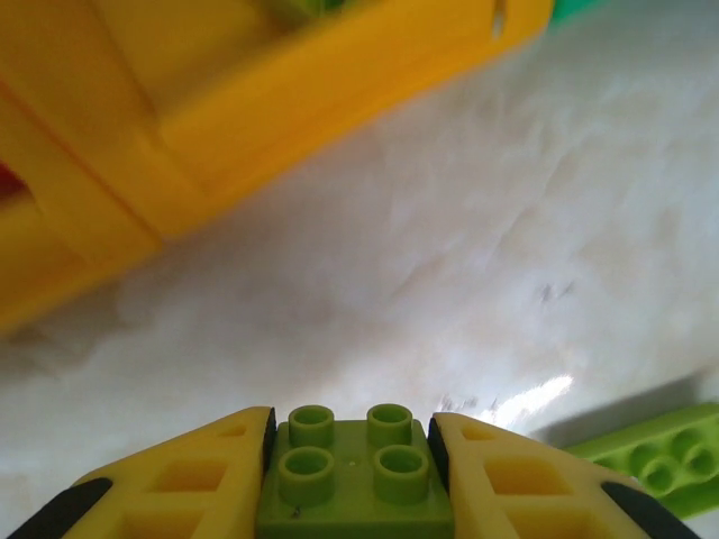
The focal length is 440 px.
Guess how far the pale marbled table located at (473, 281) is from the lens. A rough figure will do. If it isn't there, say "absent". The depth is 0.15 metres.
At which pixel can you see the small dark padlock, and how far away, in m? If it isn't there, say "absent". absent
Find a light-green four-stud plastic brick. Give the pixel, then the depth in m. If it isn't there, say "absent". (355, 483), 0.08 metres
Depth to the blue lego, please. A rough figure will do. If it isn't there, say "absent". absent
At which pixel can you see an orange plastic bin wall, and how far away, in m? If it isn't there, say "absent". (281, 101), 0.10 metres
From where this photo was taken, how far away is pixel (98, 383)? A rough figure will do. 0.14 metres from the camera.
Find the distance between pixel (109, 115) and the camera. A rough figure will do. Roughly 0.09 metres.
